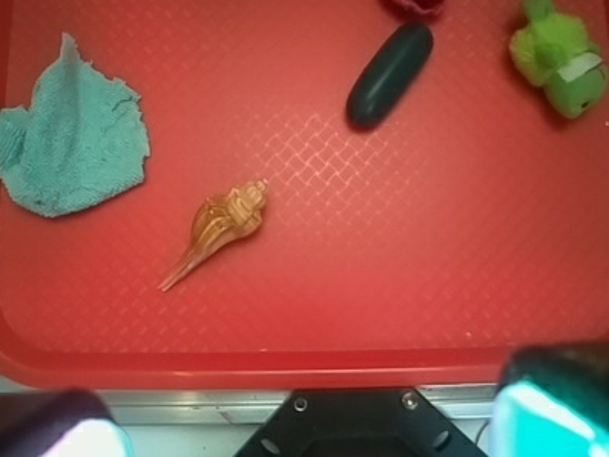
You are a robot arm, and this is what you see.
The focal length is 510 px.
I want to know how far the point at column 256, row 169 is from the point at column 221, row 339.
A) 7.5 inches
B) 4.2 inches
B
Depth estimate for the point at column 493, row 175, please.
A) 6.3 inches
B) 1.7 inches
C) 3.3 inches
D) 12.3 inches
D
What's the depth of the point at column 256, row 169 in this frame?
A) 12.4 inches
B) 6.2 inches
A
